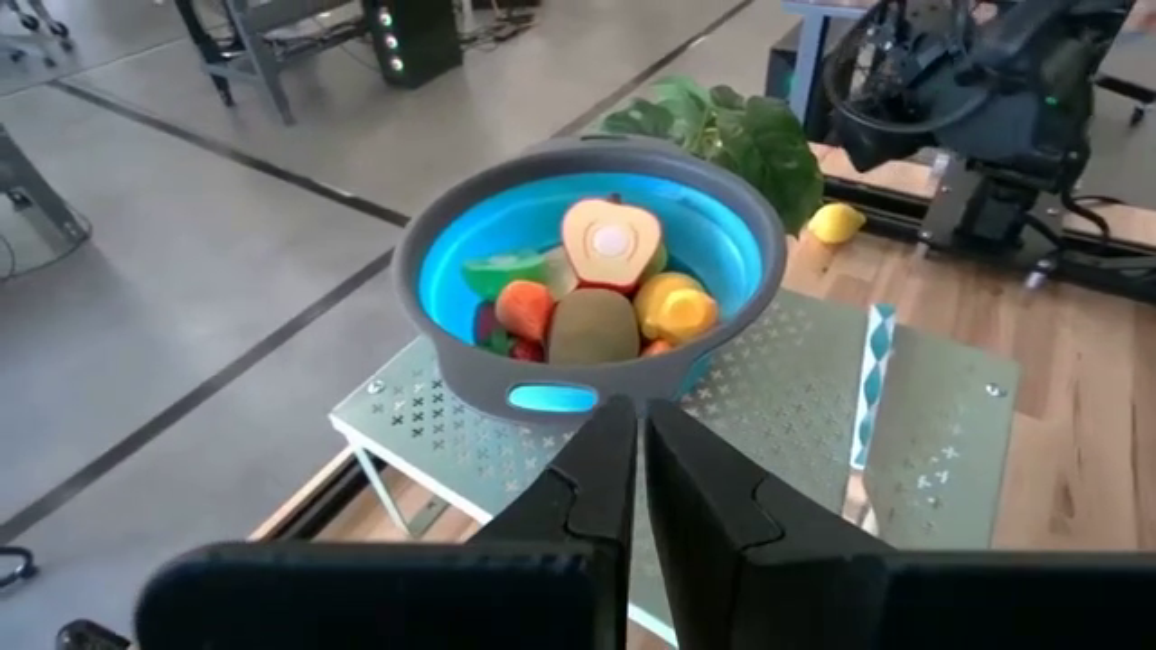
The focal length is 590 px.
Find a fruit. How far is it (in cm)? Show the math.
Location: (524, 306)
Edge pixels: (497, 301), (550, 316)
Span in the image = sqrt((550 - 497)^2 + (316 - 301)^2) = 55 px
Real span: about 2.8 cm
Distance from the camera = focal length * real span / span in the image = 590 * 2.8 / 55 = 30.0 cm
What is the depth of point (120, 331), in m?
1.979
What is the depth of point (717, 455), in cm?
8.0
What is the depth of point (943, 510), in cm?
26.3
